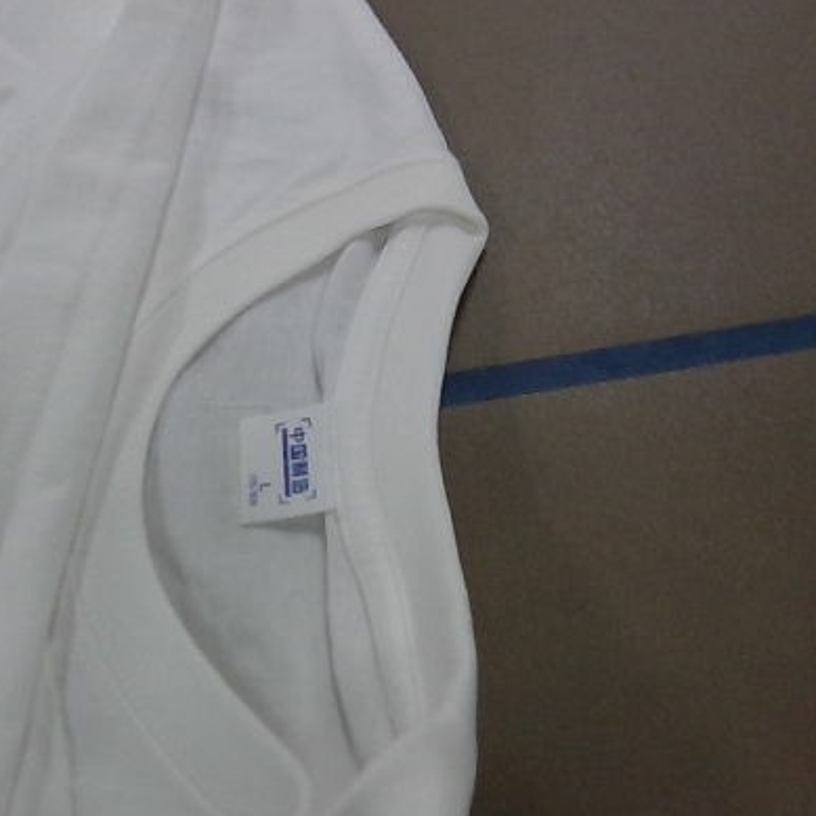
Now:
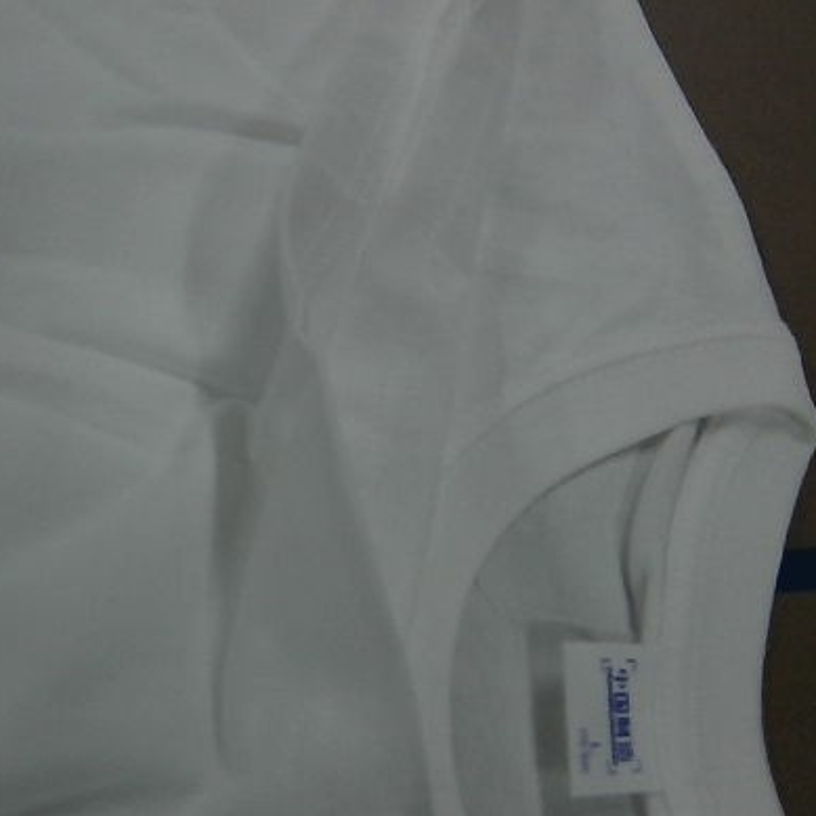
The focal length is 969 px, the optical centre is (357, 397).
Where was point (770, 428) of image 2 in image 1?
[437, 227]
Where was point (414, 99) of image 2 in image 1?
[145, 60]
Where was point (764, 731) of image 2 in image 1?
[436, 464]
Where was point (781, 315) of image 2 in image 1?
[455, 148]
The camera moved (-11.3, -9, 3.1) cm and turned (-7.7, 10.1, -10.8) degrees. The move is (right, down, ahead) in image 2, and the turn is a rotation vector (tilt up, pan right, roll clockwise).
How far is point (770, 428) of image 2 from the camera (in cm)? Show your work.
Same point in image 1: (437, 227)
Lens distortion: small
Corrected for the turn = (437, 227) rotated by (7.7, -10.1, 10.8) degrees = (310, 92)
Disparity in x = 310 − 770 = -460 px
Pixels from centre = 310 − 357 = -47 px
Depth = (focal length × move right − pixels from centre × move ahead) / disparity = (969 × (-11.3) − (-47) × 3.1) / (-460) = (-10949.7 − (-145.7)) / (-460) = -10804 / (-460) = 23.5 cm
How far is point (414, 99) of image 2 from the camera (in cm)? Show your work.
Same point in image 1: (145, 60)
Lens distortion: small
Corrected for the turn = (145, 60) rotated by (7.7, -10.1, 10.8) degrees = (28, -172)
Disparity in x = 28 − 414 = -386 px
Pixels from centre = 28 − 357 = -329 px
Depth = (focal length × move right − pixels from centre × move ahead) / disparity = (969 × (-11.3) − (-329) × 3.1) / (-386) = (-10949.7 − (-1019.9)) / (-386) = -9929.8 / (-386) = 25.7 cm
